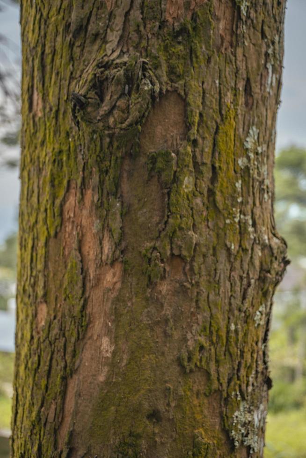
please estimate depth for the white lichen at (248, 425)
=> 1033 mm
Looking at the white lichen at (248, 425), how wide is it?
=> 48 mm
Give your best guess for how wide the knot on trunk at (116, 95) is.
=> 134 mm
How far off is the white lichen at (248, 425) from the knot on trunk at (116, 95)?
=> 548 mm
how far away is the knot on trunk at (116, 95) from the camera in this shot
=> 955 mm
